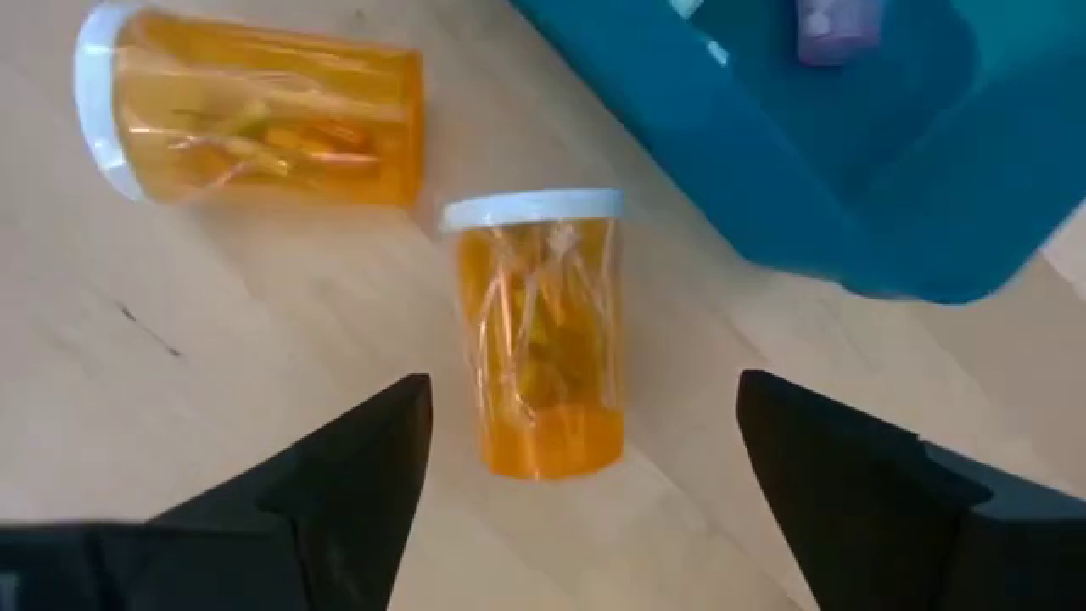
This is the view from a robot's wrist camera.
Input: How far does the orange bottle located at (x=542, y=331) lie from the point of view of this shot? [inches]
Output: around 4.8 in
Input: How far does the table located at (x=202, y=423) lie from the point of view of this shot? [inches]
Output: around 6.0 in
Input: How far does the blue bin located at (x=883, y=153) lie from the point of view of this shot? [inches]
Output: around 6.8 in
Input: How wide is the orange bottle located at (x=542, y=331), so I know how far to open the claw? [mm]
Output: around 36 mm
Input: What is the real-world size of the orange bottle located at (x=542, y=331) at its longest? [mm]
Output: around 66 mm
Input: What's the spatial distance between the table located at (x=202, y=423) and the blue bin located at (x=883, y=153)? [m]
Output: around 0.220 m
